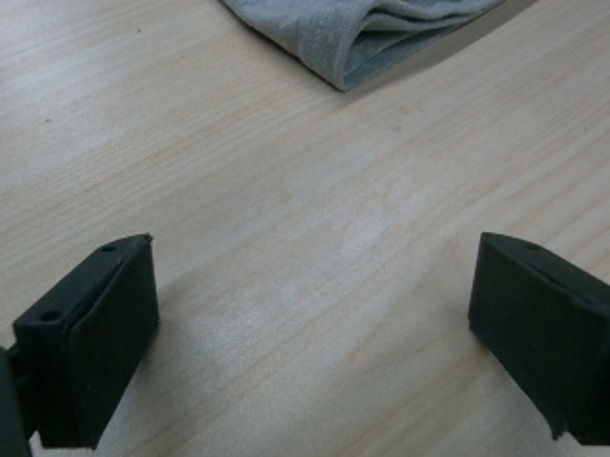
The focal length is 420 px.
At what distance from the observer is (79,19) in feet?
0.532

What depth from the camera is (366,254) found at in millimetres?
118

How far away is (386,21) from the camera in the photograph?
14.2 centimetres

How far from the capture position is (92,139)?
0.132 meters

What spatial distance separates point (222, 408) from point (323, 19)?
12.3 cm

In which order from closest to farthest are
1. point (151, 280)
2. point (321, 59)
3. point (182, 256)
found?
point (151, 280)
point (182, 256)
point (321, 59)

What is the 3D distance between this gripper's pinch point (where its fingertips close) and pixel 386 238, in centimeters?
2.2

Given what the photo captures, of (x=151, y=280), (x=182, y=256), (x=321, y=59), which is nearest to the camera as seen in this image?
(x=151, y=280)

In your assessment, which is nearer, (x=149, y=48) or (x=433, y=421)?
(x=433, y=421)

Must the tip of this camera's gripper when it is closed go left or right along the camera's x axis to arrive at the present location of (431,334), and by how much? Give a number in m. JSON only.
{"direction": "right", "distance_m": 0.029}

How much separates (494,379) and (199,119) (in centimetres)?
11.7

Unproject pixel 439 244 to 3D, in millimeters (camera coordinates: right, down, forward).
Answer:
(38, 5, 121)

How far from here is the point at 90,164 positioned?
0.127m

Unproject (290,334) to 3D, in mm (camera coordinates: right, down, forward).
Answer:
(-4, 27, 105)

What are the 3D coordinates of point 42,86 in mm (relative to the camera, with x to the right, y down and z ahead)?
(-94, -51, 143)

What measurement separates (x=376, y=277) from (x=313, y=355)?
0.091ft

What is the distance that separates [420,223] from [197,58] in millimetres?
103

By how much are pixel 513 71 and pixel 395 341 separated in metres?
0.117

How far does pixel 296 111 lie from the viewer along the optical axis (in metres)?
0.144

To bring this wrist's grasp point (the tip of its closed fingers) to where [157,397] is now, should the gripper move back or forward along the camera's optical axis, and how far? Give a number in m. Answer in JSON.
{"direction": "back", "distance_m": 0.018}

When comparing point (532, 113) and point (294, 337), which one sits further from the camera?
point (532, 113)

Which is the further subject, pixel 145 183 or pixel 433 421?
pixel 145 183

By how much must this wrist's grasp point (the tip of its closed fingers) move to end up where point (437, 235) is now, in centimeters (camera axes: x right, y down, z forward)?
(3.5, -0.6, 0.8)

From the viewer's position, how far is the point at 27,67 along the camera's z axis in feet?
0.482

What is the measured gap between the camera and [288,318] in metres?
0.107

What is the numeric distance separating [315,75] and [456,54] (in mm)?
57

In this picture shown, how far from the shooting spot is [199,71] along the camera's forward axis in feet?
0.496
